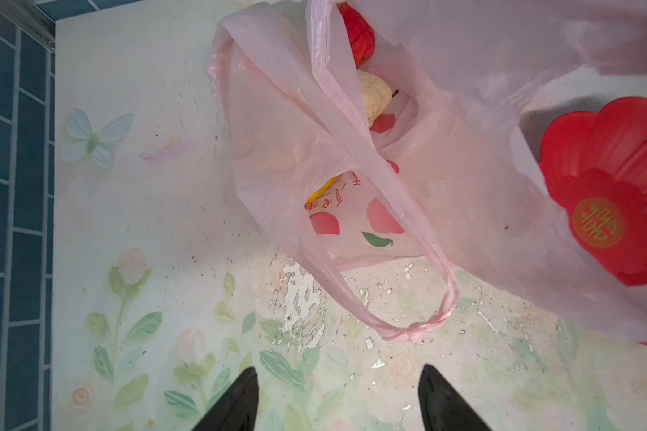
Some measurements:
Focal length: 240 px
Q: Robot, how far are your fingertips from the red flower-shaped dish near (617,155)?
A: 43.7 cm
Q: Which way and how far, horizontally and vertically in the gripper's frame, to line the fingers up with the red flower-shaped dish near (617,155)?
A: right by 35.6 cm, then up by 3.7 cm
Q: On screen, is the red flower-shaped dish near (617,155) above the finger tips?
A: yes
